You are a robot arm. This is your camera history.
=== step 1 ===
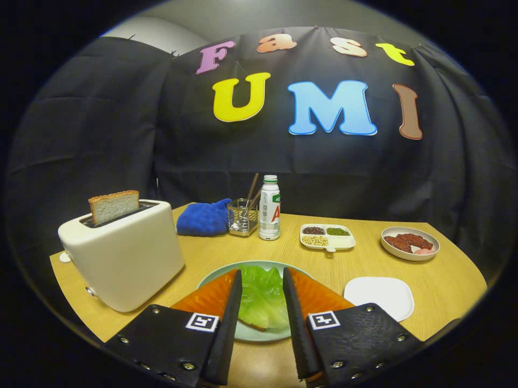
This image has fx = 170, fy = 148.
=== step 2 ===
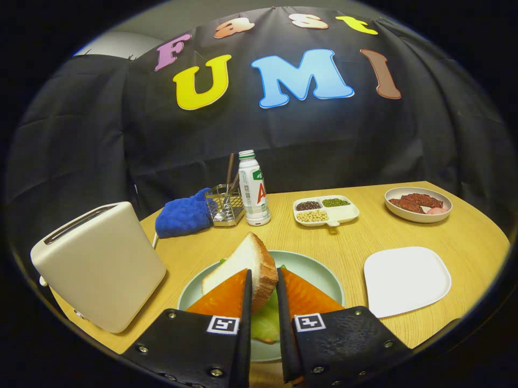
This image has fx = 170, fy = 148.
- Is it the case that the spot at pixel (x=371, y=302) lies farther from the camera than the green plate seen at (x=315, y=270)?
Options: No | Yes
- No
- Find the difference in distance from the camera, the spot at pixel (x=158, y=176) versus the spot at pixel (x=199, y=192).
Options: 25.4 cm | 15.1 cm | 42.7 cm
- 25.4 cm
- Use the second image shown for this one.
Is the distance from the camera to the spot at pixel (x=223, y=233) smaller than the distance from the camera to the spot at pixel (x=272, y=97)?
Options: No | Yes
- Yes
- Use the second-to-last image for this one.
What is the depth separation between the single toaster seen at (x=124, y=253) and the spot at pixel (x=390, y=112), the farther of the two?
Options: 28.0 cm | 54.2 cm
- 28.0 cm
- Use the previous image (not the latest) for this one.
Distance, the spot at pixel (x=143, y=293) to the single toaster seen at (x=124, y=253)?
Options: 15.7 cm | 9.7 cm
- 9.7 cm
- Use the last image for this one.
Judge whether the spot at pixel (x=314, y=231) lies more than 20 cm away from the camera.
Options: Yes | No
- Yes
